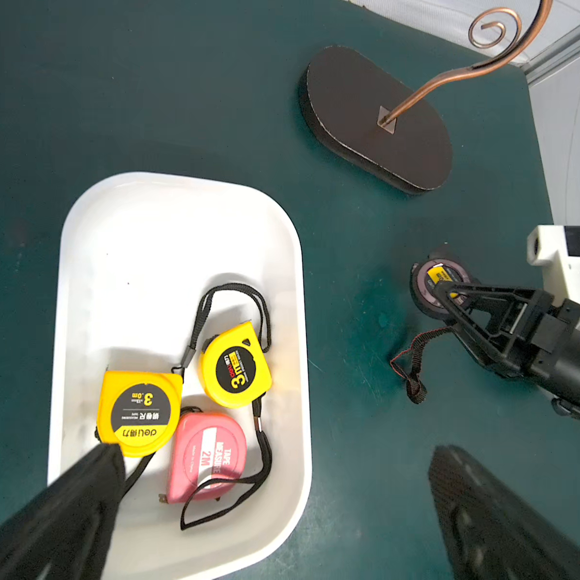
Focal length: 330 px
1. lateral delta fingertips to the strap at (416, 391)
Answer in cm.
14.8 centimeters right.
2. Along the approach vector, what's the offset from the TCP to the strap at (416, 391) in cm?
About 19.9 centimeters.
